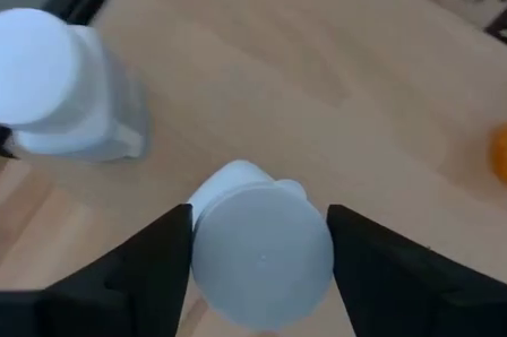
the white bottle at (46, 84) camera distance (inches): 5
